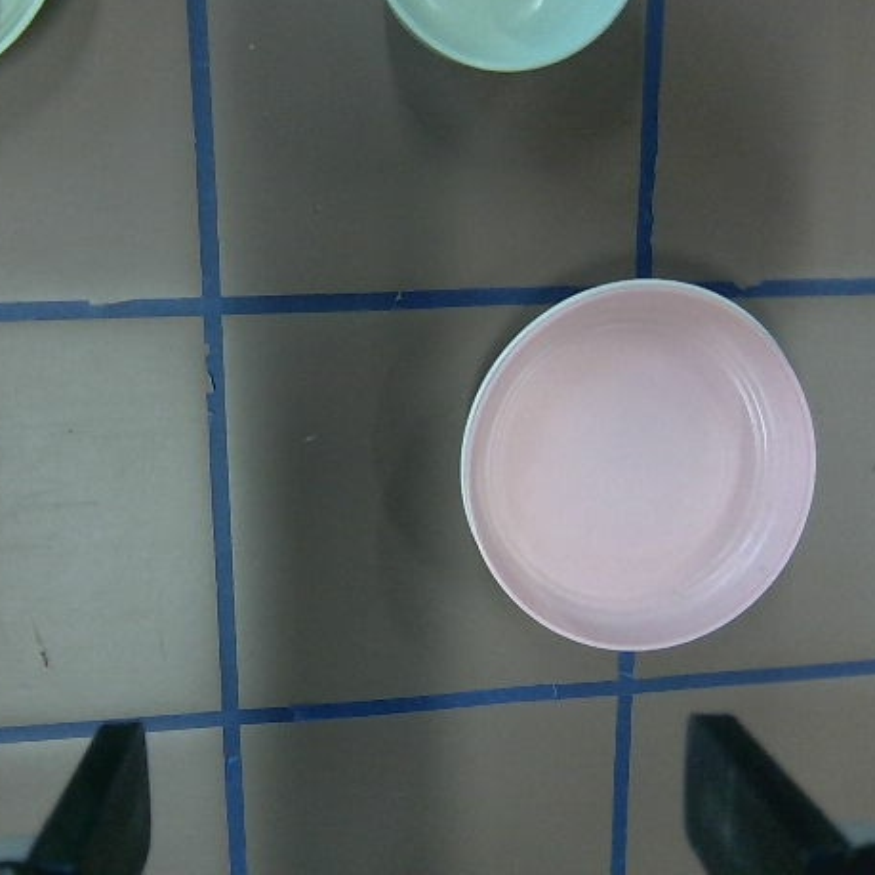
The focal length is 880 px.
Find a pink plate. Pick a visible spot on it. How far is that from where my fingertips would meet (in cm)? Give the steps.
Where the fingertips would meet: at (411, 738), depth ≈ 16.0 cm
Pink plate: at (639, 454), depth ≈ 51.2 cm
Forward = object depth - fingertip depth = 51.2 - 16.0 = 35.2 cm
Right of the fingertips ≈ 15.9 cm
Down from the fingertips ≈ -3.8 cm
Total distance = sqrt(forward^2 + right^2 + down^2) = sqrt(35.2^2 + 15.9^2 + (-3.8)^2) = 38.8 cm
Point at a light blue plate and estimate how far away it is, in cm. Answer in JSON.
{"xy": [496, 16], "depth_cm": 45.7}
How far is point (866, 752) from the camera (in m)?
0.576
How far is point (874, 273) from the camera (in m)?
0.516
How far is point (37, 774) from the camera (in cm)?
51.4
